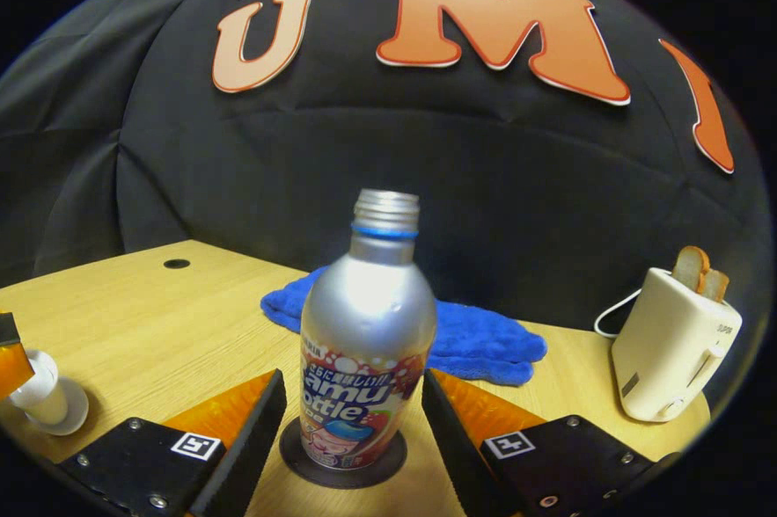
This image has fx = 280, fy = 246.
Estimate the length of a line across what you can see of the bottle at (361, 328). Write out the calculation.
Actual size: about 4.9 cm
Opposite edges: (301, 328), (435, 329)
Size in pixels = sqrt((435 - 301)^2 + (329 - 328)^2) = 134 px
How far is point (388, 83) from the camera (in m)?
0.315
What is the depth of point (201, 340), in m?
0.238
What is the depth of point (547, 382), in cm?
21.0
